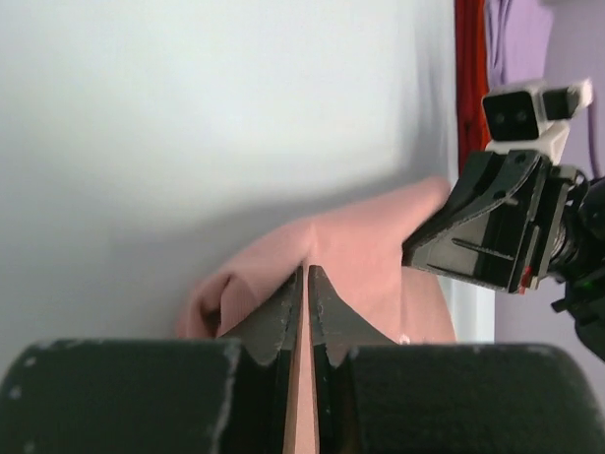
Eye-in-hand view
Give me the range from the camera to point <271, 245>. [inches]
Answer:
I'd estimate 5.4 in.
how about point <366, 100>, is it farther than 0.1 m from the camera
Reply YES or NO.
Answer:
YES.
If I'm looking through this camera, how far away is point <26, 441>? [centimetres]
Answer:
Estimated at 2.9 cm.
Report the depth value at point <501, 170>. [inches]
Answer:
About 11.1 in from the camera.
